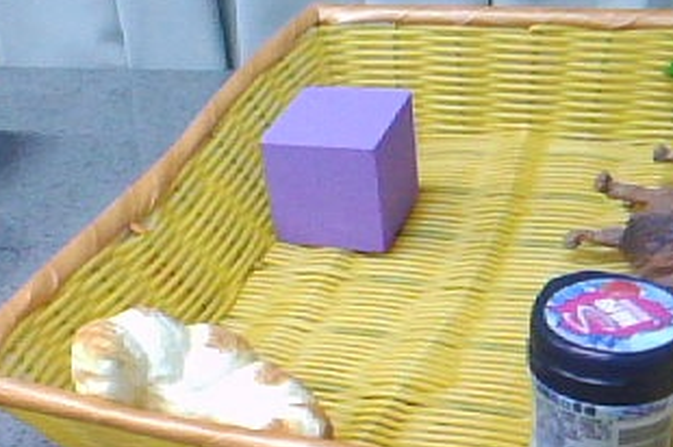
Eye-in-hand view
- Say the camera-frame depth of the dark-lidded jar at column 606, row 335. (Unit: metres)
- 0.32m
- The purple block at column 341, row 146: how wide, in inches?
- 3in
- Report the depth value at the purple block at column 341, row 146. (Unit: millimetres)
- 503mm
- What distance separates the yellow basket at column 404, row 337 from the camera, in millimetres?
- 474mm
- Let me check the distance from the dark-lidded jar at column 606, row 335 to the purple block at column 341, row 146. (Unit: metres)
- 0.21m
